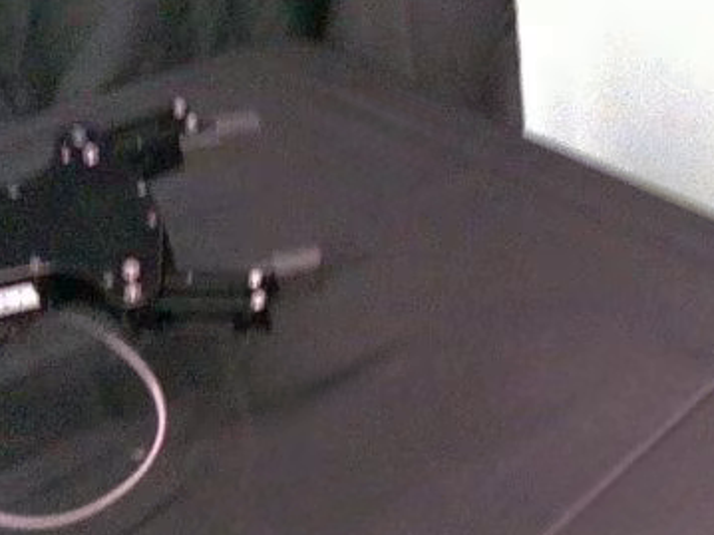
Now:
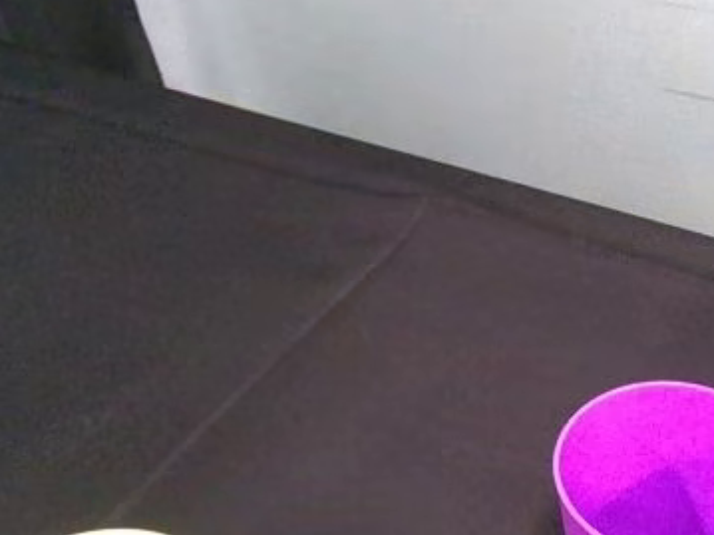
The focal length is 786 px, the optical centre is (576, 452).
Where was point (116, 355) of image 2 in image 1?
[520, 405]
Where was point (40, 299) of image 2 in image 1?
[457, 340]
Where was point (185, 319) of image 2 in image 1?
[578, 381]
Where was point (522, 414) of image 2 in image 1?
out of view
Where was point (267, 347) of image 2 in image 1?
[650, 422]
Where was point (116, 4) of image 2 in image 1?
[506, 56]
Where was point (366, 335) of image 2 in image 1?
out of view
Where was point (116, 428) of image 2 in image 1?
[521, 477]
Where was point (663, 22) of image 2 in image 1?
out of view
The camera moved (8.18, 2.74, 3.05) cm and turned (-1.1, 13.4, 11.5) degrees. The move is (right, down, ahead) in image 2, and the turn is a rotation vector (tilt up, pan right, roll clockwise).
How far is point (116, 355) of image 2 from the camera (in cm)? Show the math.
In image 1: (520, 405)
Lens distortion: small
Without the rotation = (520, 405) rotated by (1.1, -13.4, -11.5) degrees = (319, 419)
Shift in x = 319 - 116 = 203 px
Pixels from centre = 319 - 576 = -257 px
Depth = (focal length · move right - pixels from centre · move ahead) / shift = (786 · 8.18 - (-257) · 3.05) / 203 = (6429.48 - (-783.85)) / 203 = 7213.33 / 203 = 35.5 cm
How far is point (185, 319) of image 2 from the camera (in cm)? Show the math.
In image 1: (578, 381)
Lens distortion: small
Without the rotation = (578, 381) rotated by (1.1, -13.4, -11.5) degrees = (375, 383)
Shift in x = 375 - 185 = 190 px
Pixels from centre = 375 - 576 = -201 px
Depth = (focal length · move right - pixels from centre · move ahead) / shift = (786 · 8.18 - (-201) · 3.05) / 190 = (6429.48 - (-613.05)) / 190 = 7042.53 / 190 = 37.1 cm
